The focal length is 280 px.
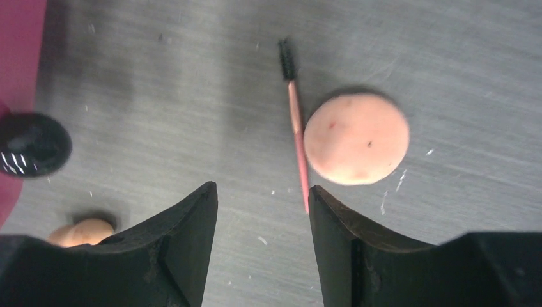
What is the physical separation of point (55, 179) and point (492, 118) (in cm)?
30.5

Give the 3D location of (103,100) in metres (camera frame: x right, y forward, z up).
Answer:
(-0.105, 0.176, 0.036)

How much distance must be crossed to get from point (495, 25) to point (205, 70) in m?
0.147

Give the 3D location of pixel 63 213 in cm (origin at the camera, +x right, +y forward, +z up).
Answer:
(-17.9, 23.9, -4.9)

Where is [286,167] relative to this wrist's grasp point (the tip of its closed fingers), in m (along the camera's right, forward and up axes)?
(0.015, 0.036, 0.011)

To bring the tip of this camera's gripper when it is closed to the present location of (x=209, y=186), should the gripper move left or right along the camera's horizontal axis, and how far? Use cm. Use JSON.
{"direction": "left", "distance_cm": 2.7}

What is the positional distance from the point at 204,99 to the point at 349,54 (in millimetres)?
86

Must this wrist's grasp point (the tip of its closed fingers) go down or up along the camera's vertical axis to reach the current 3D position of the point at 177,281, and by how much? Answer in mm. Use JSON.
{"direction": "down", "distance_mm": 20}

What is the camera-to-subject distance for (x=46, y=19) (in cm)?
15.3

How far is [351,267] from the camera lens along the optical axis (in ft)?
0.250

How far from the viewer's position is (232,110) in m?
0.168

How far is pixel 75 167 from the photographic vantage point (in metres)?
0.210

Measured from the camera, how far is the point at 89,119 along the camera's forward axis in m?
0.185

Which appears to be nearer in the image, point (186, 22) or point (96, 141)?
point (186, 22)

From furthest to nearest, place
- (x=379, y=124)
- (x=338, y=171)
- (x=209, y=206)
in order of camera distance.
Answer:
1. (x=338, y=171)
2. (x=379, y=124)
3. (x=209, y=206)

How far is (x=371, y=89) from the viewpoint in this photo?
152 millimetres

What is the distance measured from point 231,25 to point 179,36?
3.0 centimetres

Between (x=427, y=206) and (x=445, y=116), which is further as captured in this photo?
(x=427, y=206)

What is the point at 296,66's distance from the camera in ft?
0.493

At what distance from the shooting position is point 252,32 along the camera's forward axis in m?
0.144

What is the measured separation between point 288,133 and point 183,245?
0.332ft

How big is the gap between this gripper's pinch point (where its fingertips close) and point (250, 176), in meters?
0.045

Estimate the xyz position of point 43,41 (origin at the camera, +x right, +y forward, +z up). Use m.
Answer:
(-0.131, 0.160, 0.068)

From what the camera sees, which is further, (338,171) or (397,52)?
(338,171)

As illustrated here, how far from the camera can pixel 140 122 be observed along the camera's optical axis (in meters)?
0.181

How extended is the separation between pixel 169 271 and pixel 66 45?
0.156 metres

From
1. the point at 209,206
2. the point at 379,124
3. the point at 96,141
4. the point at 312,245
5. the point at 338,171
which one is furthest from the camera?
the point at 312,245
